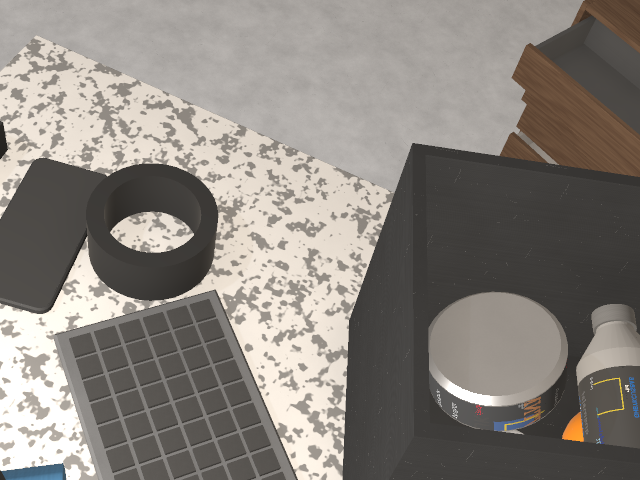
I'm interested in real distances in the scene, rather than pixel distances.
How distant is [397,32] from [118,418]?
70.34 inches

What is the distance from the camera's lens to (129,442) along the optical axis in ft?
2.168

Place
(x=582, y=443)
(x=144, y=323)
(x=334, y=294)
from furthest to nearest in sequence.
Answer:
(x=334, y=294), (x=144, y=323), (x=582, y=443)

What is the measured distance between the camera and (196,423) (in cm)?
67.4

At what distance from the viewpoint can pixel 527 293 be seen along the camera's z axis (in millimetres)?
705

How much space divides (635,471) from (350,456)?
8.91 inches

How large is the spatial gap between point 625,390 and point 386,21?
6.000 ft

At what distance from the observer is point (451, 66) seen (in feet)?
7.421

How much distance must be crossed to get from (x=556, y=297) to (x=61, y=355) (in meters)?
0.374

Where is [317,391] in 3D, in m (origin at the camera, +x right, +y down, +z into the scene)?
(-0.002, 0.118, 0.723)

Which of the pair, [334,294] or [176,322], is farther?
[334,294]

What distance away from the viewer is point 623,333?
643 millimetres

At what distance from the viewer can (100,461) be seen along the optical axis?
0.650 meters

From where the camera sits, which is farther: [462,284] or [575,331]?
[575,331]

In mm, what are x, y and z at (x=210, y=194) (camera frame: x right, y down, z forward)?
(-89, -37, 758)

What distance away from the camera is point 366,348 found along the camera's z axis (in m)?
0.658

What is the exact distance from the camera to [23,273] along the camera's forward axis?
734mm
